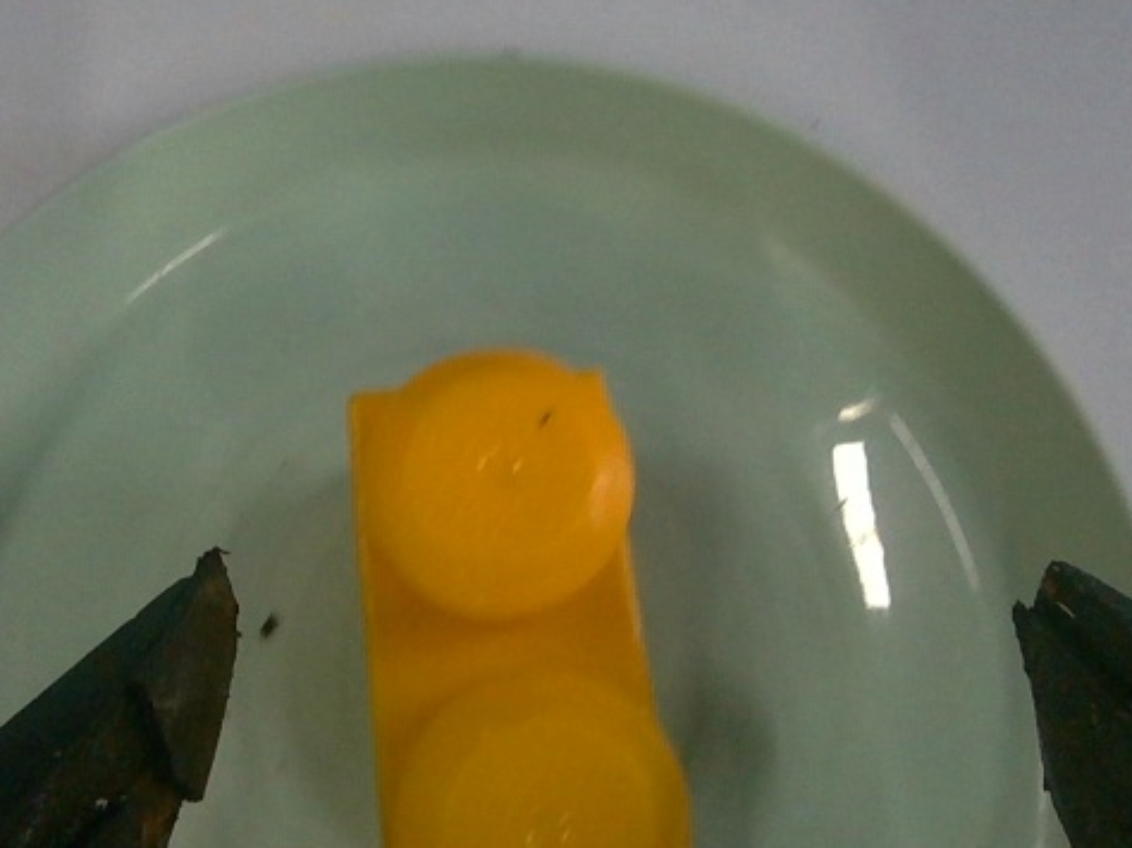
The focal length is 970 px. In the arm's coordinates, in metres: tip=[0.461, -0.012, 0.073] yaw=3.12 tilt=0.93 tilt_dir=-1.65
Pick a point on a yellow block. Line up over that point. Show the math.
Yellow block: pixel (512, 643)
Where the gripper would land: (626, 621)
Error right in the image ≈ -0.012 m
Error up in the image ≈ -0.003 m
Image right, in the arm's axes = (cos(yaw), sin(yaw)) = (cos(3.12), sin(3.12)) = (-1.000, 0.022)
Image up, in the arm's axes = (-sin(yaw), cos(yaw)) = (-0.022, -1.000)
Move = error right * image right + error up * image up = -0.012 * (-1.000, 0.022) + (-0.003) * (-0.022, -1.000) = (0.012, 0.003) m
New position = tip + move = (0.461, -0.012) + (0.012, 0.003) = (0.473, -0.009) m
Distance to move = sqrt(0.012^2 + 0.003^2) = 0.012 m
Lined up already (within 0.02 m)? 0.012 < 0.02, so yes
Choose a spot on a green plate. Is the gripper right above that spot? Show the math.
Green plate: pixel (111, 304)
Where the gripper would land: (626, 621)
Error right in the image ≈ -0.069 m
Error up in the image ≈ 0.052 m
Image right, in the arm's axes = (cos(yaw), sin(yaw)) = (cos(3.12), sin(3.12)) = (-1.000, 0.022)
Image up, in the arm's axes = (-sin(yaw), cos(yaw)) = (-0.022, -1.000)
Move = error right * image right + error up * image up = -0.069 * (-1.000, 0.022) + 0.052 * (-0.022, -1.000) = (0.068, -0.054) m
New position = tip + move = (0.461, -0.012) + (0.068, -0.054) = (0.529, -0.066) m
Distance to move = sqrt(0.068^2 + (-0.054)^2) = 0.087 m
Lined up (within 0.02 m)? 0.087 >= 0.02, so no
